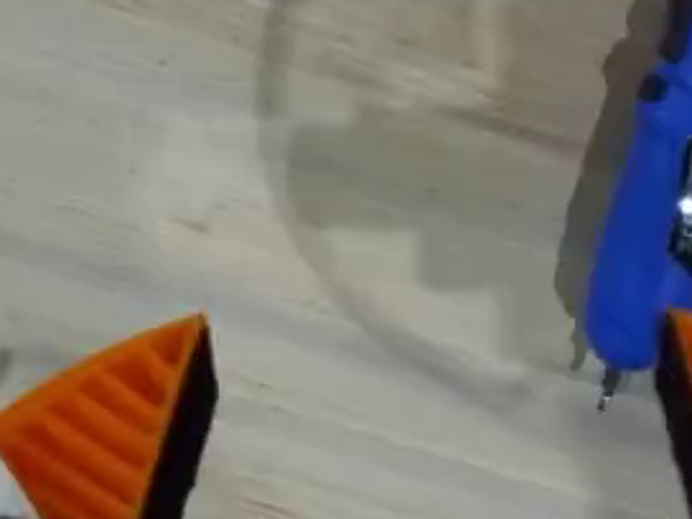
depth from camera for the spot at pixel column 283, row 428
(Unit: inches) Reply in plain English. Its depth is about 16.3 inches.
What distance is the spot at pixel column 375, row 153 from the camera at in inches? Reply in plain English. The depth is 14.4 inches.
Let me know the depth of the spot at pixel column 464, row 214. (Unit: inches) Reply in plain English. Depth: 14.6 inches.
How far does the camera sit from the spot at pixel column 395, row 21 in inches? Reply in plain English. About 13.6 inches from the camera.
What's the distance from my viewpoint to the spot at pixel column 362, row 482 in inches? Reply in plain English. I'd say 16.6 inches.
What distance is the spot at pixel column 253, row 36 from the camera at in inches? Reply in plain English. The depth is 13.9 inches.
